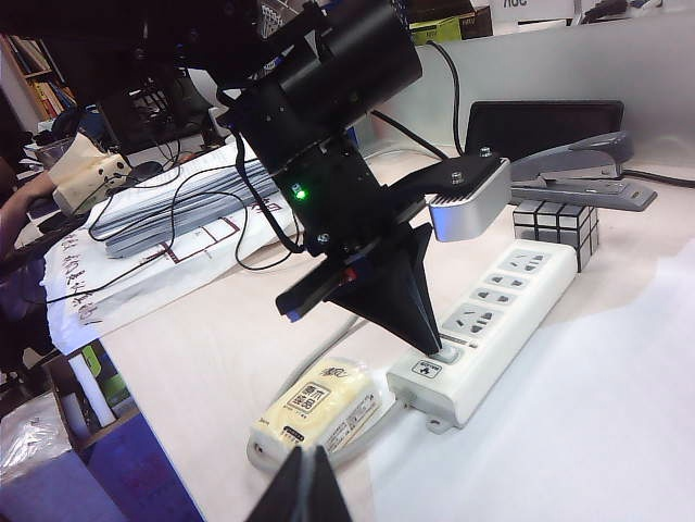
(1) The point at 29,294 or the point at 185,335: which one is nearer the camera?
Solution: point at 185,335
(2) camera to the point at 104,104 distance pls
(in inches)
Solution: 58.0
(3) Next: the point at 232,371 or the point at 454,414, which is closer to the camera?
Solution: point at 454,414
